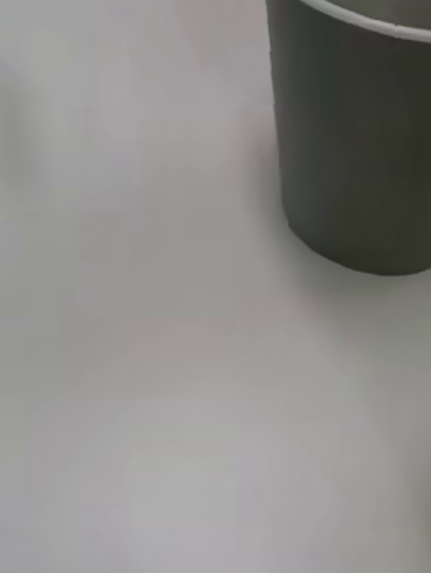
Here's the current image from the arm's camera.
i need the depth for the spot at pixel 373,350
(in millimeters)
457 mm
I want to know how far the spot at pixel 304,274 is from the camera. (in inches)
19.4 in
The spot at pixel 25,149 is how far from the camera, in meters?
0.558 m
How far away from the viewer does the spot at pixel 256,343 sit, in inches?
18.1 in
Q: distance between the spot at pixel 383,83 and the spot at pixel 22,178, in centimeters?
33.2 cm
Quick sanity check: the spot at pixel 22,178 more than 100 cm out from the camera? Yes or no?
no
